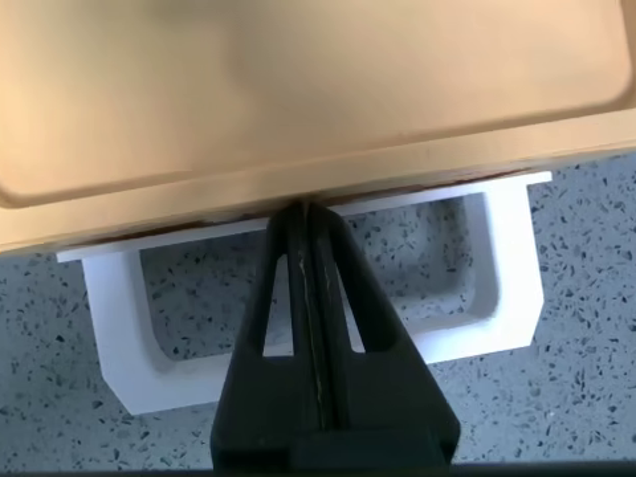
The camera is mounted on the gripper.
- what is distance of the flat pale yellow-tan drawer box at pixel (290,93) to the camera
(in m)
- 0.108 metres.
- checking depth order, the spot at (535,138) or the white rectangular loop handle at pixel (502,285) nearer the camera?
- The spot at (535,138).
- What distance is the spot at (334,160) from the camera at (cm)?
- 10.4 centimetres.
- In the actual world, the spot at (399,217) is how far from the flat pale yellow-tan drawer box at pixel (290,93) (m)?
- 0.093 metres.
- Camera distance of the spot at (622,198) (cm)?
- 20.1 centimetres.
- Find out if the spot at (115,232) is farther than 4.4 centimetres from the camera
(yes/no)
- Yes.
